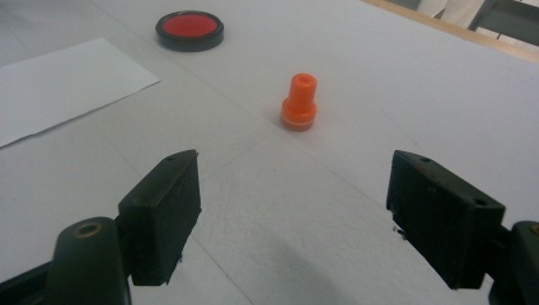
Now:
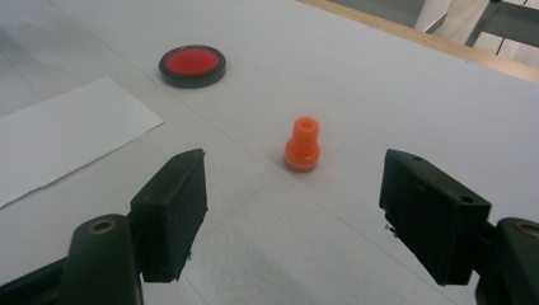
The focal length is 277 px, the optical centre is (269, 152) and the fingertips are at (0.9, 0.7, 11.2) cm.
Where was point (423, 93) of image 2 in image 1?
[423, 67]
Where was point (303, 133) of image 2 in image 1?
[301, 88]
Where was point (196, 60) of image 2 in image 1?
[193, 24]
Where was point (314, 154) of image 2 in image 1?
[311, 112]
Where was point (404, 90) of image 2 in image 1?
[404, 63]
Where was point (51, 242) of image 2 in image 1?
[43, 185]
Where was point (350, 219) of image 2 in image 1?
[344, 174]
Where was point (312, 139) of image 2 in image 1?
[308, 96]
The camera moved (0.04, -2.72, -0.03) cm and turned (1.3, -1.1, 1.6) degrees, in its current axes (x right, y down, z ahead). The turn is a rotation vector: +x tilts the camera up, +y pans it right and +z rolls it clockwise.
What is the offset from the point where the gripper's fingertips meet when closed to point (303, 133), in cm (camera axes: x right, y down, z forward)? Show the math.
Match in image 1: (301, 88)
Lens distortion: small
Corrected for the turn = (301, 88) rotated by (-1.3, 1.1, -1.6) degrees = (305, 94)
Disparity in y = 94 − 133 = -39 px
Pixels from centre = 94 − 152 = -58 px
Depth = (focal length × move down − pixels from centre × move ahead) ÷ disparity = (277 × (-2.72) − (-58) × (-0.03)) ÷ (-39) = (-753.44 − 1.74) ÷ (-39) = -755.18 ÷ (-39) = 19.4 cm
Right of the camera = (x − centre x) × depth ÷ focal length = (303 − 269) × 19.4 ÷ 277 = 2.4 cm
Down from the camera = (y − centre y) × depth ÷ focal length = (133 − 152) × 19.4 ÷ 277 = -1.3 cm
From the fingertips = (right, down, depth) − fingertips = (2.4, -1.3, 19.4) − (0.9, 0.7, 11.2) = (1.5, -2.0, 8.2) cm
Between the fingers? no
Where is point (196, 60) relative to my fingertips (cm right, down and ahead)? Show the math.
Match in image 1: (193, 24)
Lens distortion: small
Corrected for the turn = (193, 24) rotated by (-1.3, 1.1, -1.6) degrees = (196, 34)
Disparity in y = 34 − 60 = -26 px
Pixels from centre = 34 − 152 = -118 px
Depth = (focal length × move down − pixels from centre × move ahead) ÷ disparity = (277 × (-2.72) − (-118) × (-0.03)) ÷ (-26) = (-753.44 − 3.54) ÷ (-26) = -756.98 ÷ (-26) = 29.1 cm
Right of the camera = (x − centre x) × depth ÷ focal length = (196 − 269) × 29.1 ÷ 277 = -7.7 cm
Down from the camera = (y − centre y) × depth ÷ focal length = (60 − 152) × 29.1 ÷ 277 = -9.7 cm
From the fingertips = (right, down, depth) − fingertips = (-7.7, -9.7, 29.1) − (0.9, 0.7, 11.2) = (-8.6, -10.4, 17.9) cm
Between the fingers? no
